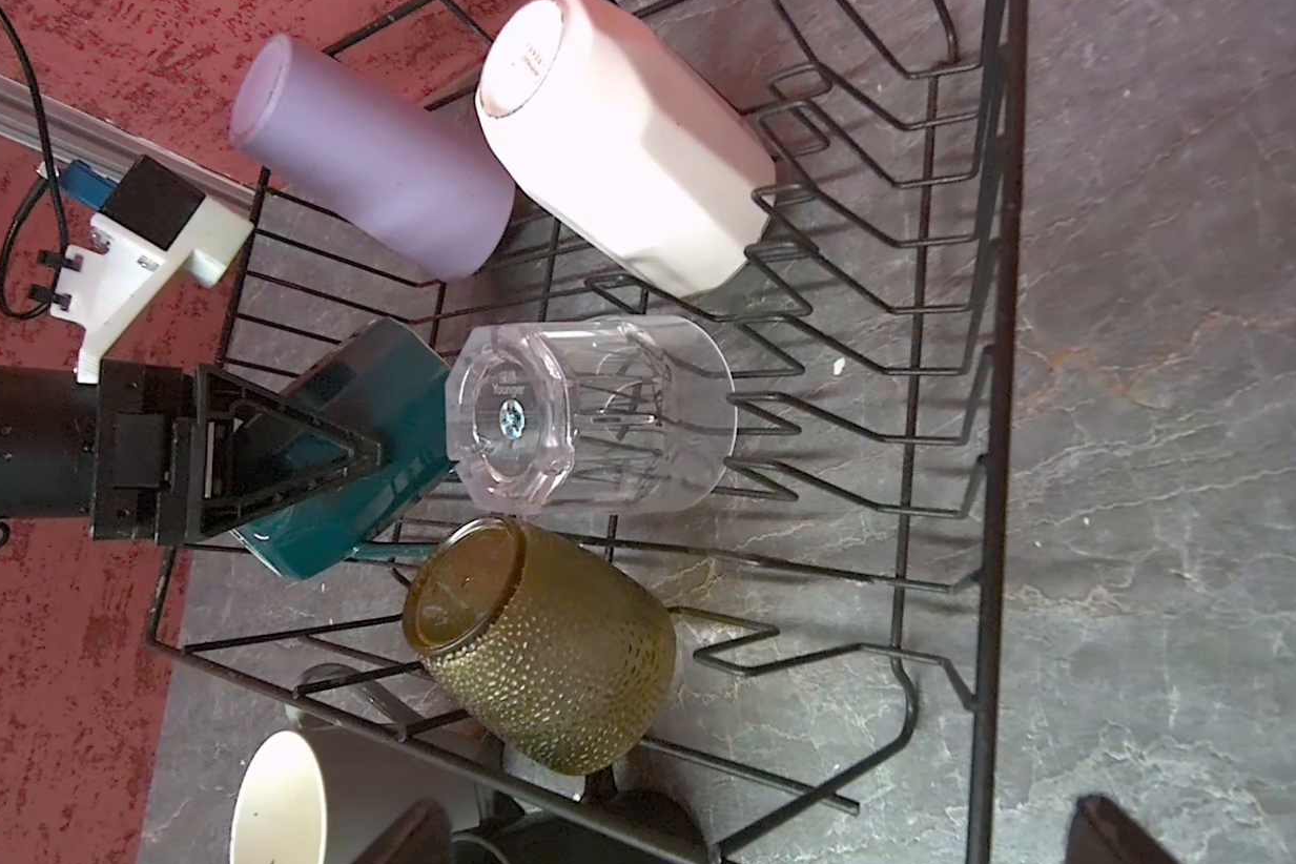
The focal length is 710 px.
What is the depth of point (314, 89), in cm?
35.9
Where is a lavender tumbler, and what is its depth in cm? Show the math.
Position in the image: (364, 152)
Edges: (337, 212), (407, 100)
Size in the image = √((407 − 337)² + (212 − 100)²) = 132 px
True size ≈ 7.1 cm
Distance = focal length × true size ÷ size in the image = 710 × 7.1 ÷ 132 = 38.2 cm
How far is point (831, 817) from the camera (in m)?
0.286
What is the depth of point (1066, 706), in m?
0.248
